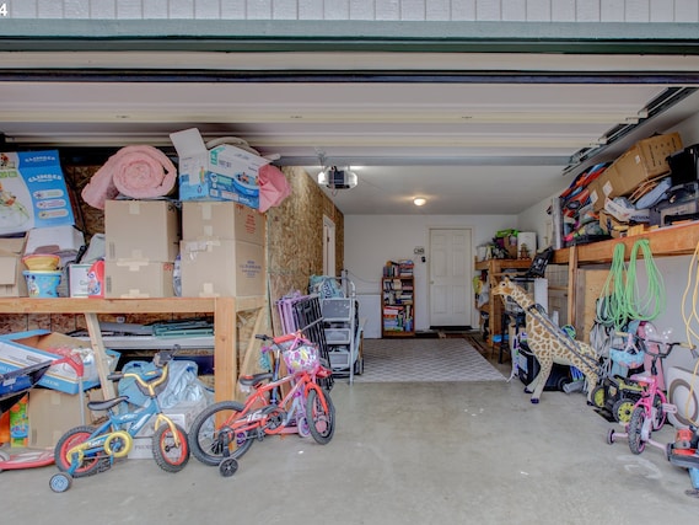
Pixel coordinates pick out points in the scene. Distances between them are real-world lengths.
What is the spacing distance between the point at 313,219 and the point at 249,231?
234 cm

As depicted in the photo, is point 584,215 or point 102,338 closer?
point 102,338

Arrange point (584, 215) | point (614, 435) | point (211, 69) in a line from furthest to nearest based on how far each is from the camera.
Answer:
1. point (584, 215)
2. point (614, 435)
3. point (211, 69)

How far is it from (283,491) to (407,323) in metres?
5.72

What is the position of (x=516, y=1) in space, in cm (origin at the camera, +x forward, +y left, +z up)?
(140, -61, 96)

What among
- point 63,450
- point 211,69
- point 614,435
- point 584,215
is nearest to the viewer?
point 211,69

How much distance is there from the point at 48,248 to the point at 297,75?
7.69ft

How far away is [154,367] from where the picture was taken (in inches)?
106

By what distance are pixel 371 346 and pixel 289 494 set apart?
4547 millimetres

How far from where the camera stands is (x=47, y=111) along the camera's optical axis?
239 centimetres

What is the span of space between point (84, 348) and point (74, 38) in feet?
7.64

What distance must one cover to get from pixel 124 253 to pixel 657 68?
3234 millimetres

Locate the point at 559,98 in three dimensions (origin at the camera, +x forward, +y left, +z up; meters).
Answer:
(2.28, -1.25, 0.97)

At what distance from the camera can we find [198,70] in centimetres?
185

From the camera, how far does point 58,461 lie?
221 cm

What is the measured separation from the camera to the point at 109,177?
2657 mm

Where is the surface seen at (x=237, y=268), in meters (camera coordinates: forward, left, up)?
(2.64, 0.78, -0.04)

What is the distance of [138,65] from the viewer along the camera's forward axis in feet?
5.95

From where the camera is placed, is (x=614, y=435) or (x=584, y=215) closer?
(x=614, y=435)

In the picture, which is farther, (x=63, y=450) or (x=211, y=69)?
(x=63, y=450)

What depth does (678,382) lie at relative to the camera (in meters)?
2.86

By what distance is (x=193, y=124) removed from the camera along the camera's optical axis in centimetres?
271

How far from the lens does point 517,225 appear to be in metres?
7.84
